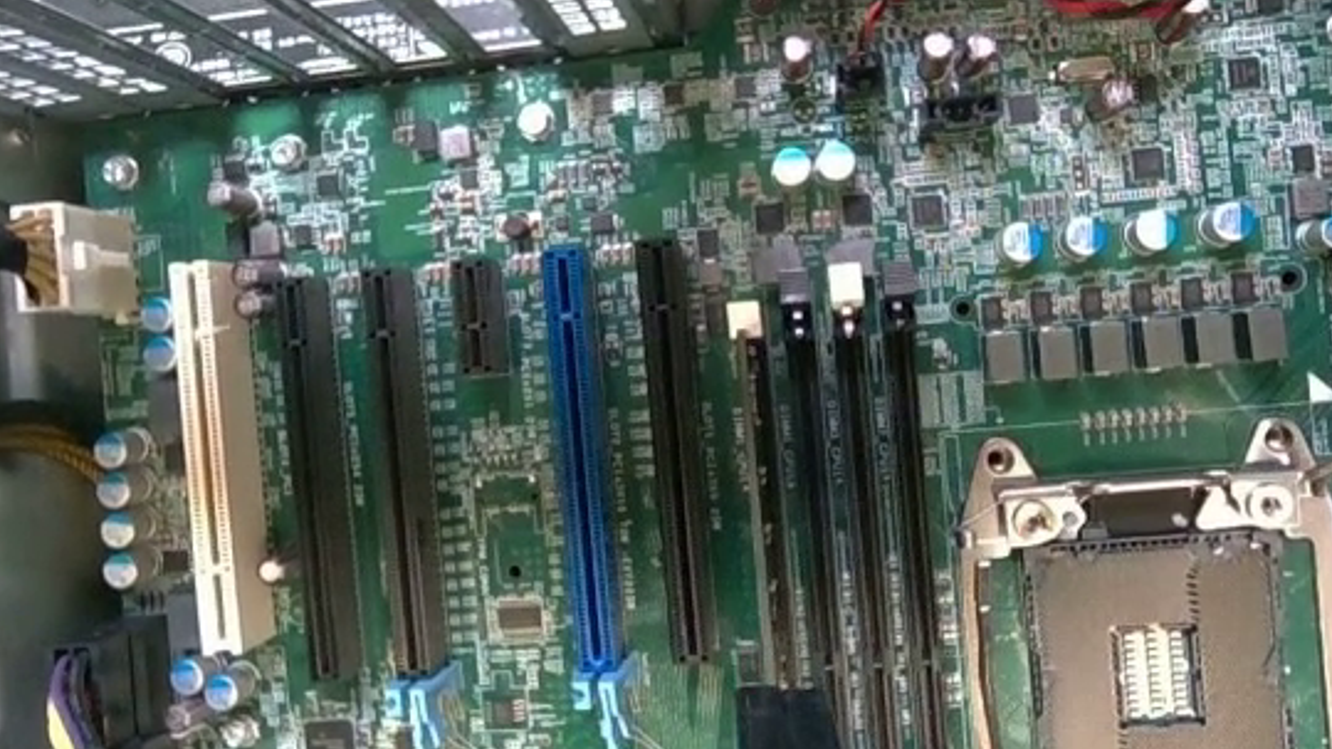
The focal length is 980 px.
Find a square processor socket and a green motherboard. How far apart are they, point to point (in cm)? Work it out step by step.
Square processor socket: pixel (1155, 648), depth ≈ 20.2 cm
Green motherboard: pixel (611, 166), depth ≈ 21.5 cm
Gap in the image plane ≈ 15.4 cm
Depth gap = 21.5 − 20.2 = 1.3 cm
Total distance = √(gap in the image plane² + depth gap²) = √(15.4² + 1.3²) = 15.5 cm
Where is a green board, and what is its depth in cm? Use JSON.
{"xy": [666, 139], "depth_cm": 21.4}
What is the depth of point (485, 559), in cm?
21.9
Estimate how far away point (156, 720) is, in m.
0.217
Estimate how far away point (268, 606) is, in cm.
21.8
